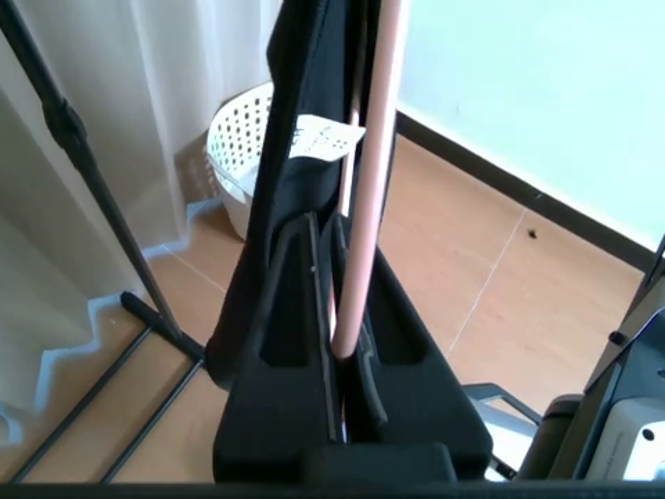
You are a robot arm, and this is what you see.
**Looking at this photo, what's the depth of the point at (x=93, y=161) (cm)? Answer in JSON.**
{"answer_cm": 49.9}

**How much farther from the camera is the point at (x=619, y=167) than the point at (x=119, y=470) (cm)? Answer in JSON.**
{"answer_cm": 26.9}

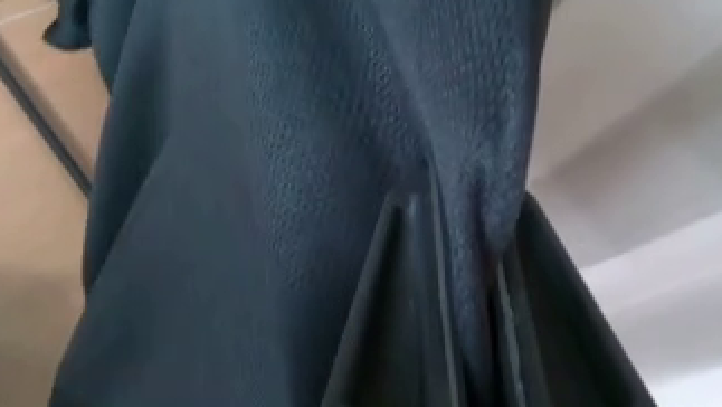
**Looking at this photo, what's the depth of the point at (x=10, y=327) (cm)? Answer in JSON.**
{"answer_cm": 110.0}

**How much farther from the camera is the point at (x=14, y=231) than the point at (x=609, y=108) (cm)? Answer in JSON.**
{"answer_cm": 42.0}

